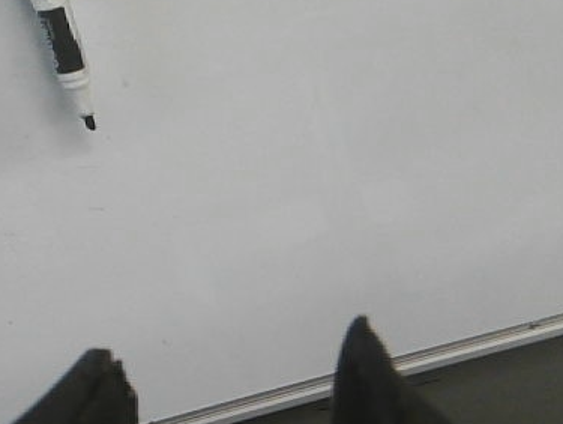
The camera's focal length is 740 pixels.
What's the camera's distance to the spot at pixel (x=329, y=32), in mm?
I'd say 372 millimetres.

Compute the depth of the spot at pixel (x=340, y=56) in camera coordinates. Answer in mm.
Depth: 380 millimetres.

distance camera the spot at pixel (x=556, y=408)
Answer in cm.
Estimated at 112.6 centimetres.

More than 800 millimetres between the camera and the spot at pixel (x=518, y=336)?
nope

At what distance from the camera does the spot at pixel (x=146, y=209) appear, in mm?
Maybe 391 millimetres.

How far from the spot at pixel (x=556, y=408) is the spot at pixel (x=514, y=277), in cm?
73.3 centimetres or so.

